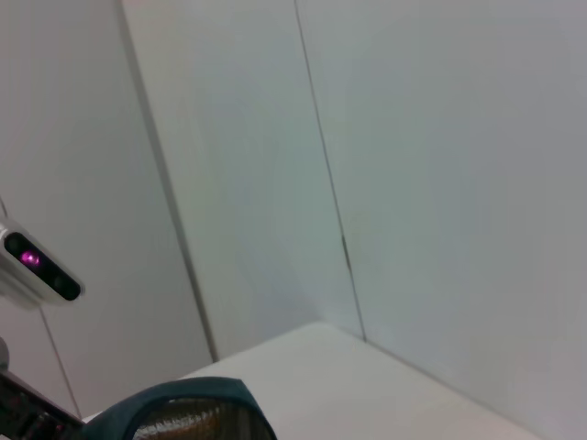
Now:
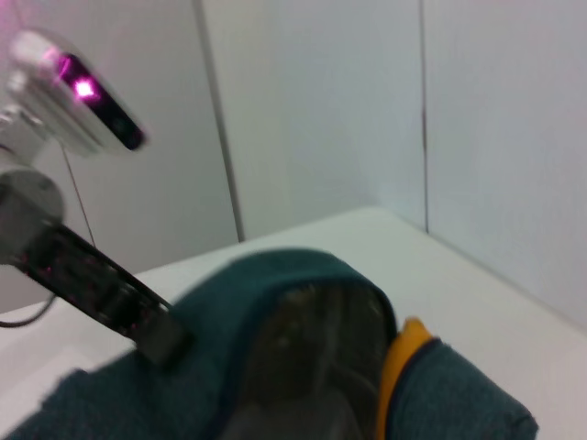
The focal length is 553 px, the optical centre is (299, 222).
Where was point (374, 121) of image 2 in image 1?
[305, 246]
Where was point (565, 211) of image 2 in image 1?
[455, 311]
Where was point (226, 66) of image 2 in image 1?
[184, 206]
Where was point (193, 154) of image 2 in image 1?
[161, 288]
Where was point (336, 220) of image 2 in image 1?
[285, 338]
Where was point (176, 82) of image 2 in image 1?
[141, 224]
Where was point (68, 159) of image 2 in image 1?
[40, 306]
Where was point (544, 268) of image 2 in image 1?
[455, 363]
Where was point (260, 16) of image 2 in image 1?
[207, 164]
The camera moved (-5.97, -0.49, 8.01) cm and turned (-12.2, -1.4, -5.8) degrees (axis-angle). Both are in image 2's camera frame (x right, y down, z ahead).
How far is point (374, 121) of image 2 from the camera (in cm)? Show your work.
Match in image 1: (305, 246)
Lens distortion: small
Without the rotation = (305, 246) rotated by (12.2, 1.4, 5.8) degrees = (322, 129)
Parallax in x = 322 − 374 = -52 px
Pixels from centre = 322 − 299 = 23 px
Depth = (focal length × move right − pixels from centre × move ahead) ÷ parallax = (553 × (-5.97) − 23 × 8.01) ÷ (-52) = (-3301.41 − 184.23) ÷ (-52) = -3485.64 ÷ (-52) = 67.0 cm
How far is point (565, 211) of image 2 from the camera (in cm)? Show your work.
Match in image 1: (455, 311)
Lens distortion: small
Without the rotation = (455, 311) rotated by (12.2, 1.4, 5.8) degrees = (464, 209)
Parallax in x = 464 − 565 = -101 px
Pixels from centre = 464 − 299 = 165 px
Depth = (focal length × move right − pixels from centre × move ahead) ÷ parallax = (553 × (-5.97) − 165 × 8.01) ÷ (-101) = (-3301.41 − 1321.65) ÷ (-101) = -4623.06 ÷ (-101) = 45.8 cm
